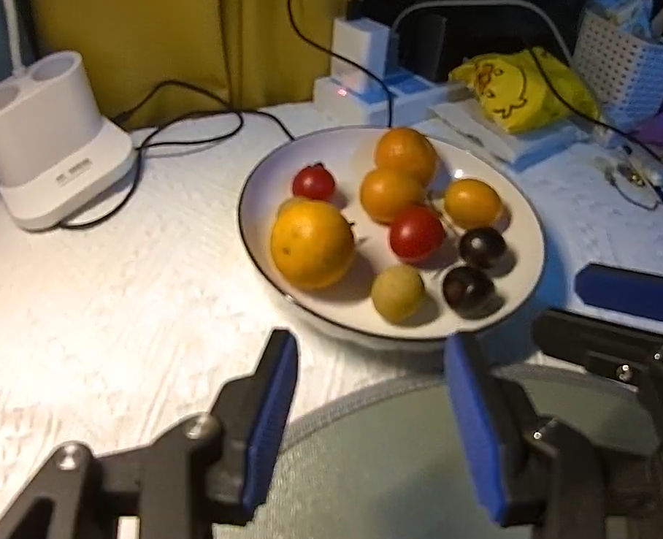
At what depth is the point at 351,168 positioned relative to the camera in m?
0.299

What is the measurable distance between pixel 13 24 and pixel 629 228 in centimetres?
47.3

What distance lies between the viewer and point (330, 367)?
211mm

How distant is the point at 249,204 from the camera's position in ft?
0.802

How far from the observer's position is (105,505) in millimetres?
72

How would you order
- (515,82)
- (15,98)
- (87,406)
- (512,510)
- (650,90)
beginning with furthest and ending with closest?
(650,90)
(515,82)
(15,98)
(87,406)
(512,510)

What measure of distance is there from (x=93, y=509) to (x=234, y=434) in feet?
0.108

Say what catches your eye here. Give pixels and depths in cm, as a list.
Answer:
- plate [526,214]: 25.9 cm
- grey round mat [372,491]: 16.7 cm

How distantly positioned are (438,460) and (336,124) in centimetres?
27.6

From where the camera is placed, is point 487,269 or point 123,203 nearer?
point 487,269

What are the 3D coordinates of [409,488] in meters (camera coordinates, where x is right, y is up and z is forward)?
(0.031, -0.092, 0.168)

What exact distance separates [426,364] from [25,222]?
257 millimetres

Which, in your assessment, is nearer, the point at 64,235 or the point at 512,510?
the point at 512,510

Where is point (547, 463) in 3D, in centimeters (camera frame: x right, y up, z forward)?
(3.9, -3.7, 7.1)

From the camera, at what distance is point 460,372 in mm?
104

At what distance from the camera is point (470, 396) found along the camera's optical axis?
93 mm

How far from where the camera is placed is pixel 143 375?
0.637 ft

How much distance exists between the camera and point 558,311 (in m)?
0.137
